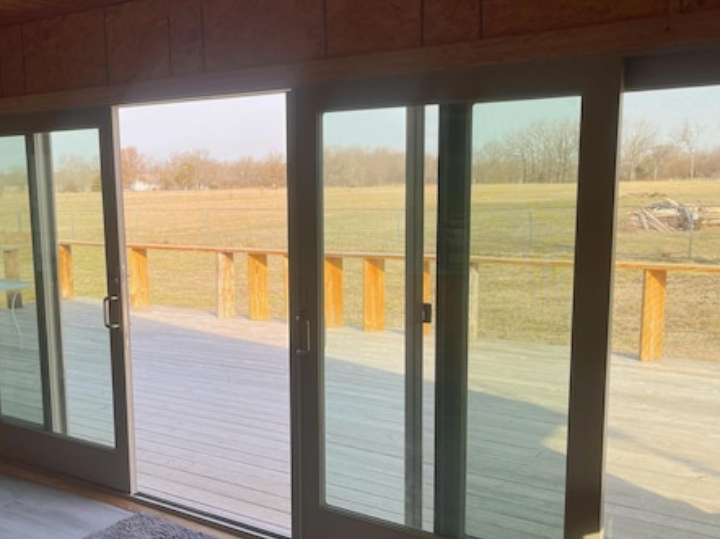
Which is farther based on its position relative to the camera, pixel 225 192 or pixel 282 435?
pixel 225 192

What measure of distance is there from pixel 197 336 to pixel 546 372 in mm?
5283

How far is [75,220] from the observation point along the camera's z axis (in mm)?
3699

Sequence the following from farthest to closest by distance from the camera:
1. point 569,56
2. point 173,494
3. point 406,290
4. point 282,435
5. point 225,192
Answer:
point 225,192, point 282,435, point 173,494, point 406,290, point 569,56

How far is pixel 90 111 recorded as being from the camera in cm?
347

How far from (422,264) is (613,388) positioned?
32.1 inches

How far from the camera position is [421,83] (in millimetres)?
2626

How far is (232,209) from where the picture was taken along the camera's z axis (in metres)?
9.83

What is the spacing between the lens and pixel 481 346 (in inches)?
106

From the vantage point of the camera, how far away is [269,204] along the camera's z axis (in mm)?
9704

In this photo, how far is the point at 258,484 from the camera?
387 cm

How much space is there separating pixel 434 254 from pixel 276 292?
5.69 m

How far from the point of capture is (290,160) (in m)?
2.93

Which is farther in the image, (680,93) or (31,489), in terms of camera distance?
(31,489)

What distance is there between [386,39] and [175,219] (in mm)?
7896

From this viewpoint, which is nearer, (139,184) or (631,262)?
(631,262)

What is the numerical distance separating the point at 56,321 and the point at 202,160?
6911mm

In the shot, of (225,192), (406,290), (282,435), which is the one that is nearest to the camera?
(406,290)

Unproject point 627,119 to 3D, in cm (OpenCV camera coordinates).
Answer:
(87, -49, 248)

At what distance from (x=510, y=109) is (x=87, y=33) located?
6.89 ft

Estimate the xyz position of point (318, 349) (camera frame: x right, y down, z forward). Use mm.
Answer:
(-172, 329, 2970)

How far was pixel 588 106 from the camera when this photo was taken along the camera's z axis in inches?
93.2

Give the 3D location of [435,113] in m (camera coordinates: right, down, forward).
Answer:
(0.27, -0.56, 2.64)
